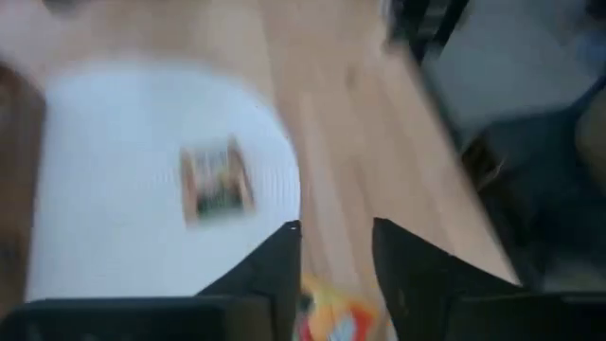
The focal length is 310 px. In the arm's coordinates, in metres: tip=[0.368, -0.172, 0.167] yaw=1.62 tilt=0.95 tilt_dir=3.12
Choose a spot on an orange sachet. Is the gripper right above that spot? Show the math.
Orange sachet: at (330, 317)
Going straight down, the gripper lands at: (300, 312)
Offset right in the picture ≈ 0.024 m
Offset up in the picture ≈ -0.004 m
Picture right, in the arm's axes = (cos(yaw), sin(yaw)) = (cos(1.62), sin(1.62)) = (-0.049, 0.999)
Picture up, in the arm's axes = (-sin(yaw), cos(yaw)) = (-0.999, -0.049)
Move = offset right × picture right + offset up × picture up = 0.024 × (-0.049, 0.999) + (-0.004) × (-0.999, -0.049) = (0.003, 0.024) m
New position = tip + move = (0.368, -0.172) + (0.003, 0.024) = (0.371, -0.148) m
Distance to move = √(0.003² + 0.024²) = 0.024 m
Lined up (within 0.02 m)? 0.024 ≥ 0.02, so no
